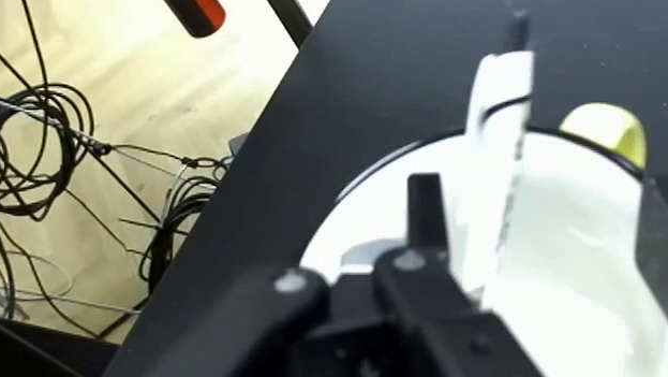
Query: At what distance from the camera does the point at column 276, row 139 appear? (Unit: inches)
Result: About 14.4in.
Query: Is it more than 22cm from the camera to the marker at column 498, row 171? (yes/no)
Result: No.
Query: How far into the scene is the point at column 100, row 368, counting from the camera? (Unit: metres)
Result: It's about 0.694m away.
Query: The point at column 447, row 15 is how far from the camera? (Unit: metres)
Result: About 0.366m from the camera.
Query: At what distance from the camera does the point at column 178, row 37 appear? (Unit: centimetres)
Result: 183.5cm.
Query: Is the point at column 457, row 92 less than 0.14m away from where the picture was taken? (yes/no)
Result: No.
